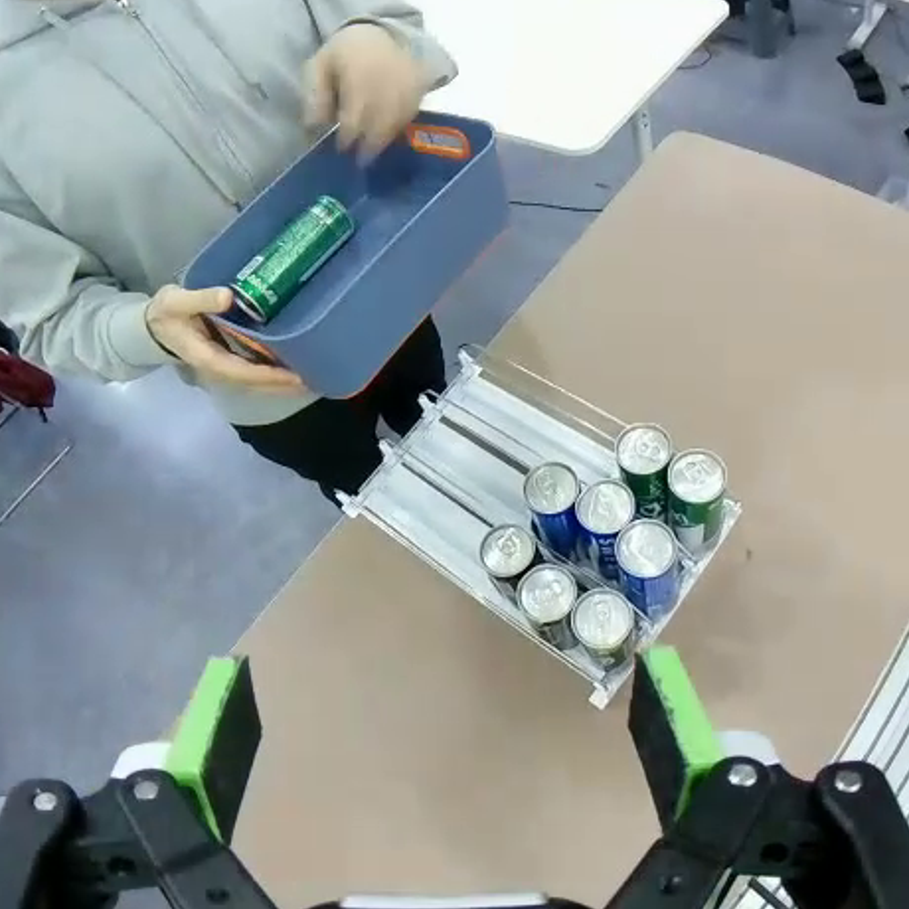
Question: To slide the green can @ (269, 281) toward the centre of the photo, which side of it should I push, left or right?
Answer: Left.

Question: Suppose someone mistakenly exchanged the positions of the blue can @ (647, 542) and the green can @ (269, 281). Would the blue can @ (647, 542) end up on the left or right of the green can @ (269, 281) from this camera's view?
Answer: Left.

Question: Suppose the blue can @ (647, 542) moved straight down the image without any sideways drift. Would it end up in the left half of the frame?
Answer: No.

